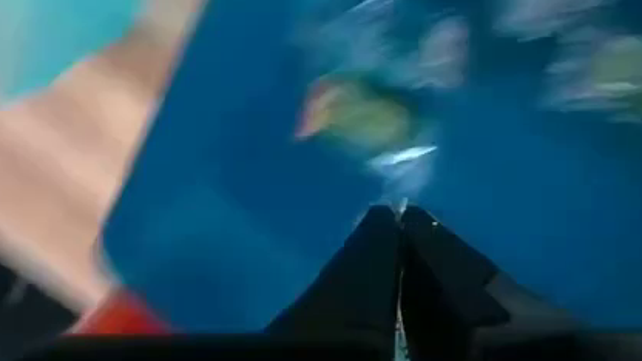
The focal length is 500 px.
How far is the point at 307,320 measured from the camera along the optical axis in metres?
0.062

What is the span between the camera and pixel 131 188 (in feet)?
0.664

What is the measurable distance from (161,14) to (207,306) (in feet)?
0.444

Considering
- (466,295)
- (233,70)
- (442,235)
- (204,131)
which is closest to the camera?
(466,295)

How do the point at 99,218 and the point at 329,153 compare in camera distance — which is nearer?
the point at 329,153

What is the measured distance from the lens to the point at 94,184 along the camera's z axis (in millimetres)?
307

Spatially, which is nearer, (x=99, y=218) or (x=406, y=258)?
(x=406, y=258)

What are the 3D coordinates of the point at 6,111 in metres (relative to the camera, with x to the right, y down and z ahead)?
(-0.185, -0.041, 0.304)

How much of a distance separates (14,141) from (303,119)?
0.196 metres

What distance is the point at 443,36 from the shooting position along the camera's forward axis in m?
0.189

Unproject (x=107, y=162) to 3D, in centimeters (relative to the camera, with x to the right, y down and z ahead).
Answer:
(-12.1, -1.1, 29.4)

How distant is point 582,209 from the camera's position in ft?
0.655

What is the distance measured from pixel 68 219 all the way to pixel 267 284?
159 millimetres

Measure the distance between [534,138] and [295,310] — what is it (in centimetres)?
15.9

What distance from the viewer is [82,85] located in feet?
0.893

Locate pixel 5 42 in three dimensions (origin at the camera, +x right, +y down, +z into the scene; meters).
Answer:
(-0.171, -0.075, 0.277)

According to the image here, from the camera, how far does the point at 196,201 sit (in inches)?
10.57

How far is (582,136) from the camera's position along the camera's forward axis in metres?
0.186

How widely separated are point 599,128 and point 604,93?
0.047 ft

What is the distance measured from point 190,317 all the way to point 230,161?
77 mm

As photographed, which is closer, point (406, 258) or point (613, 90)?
point (406, 258)

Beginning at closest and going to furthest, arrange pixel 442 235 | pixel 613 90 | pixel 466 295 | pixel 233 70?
pixel 466 295
pixel 442 235
pixel 613 90
pixel 233 70

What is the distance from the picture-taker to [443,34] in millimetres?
189
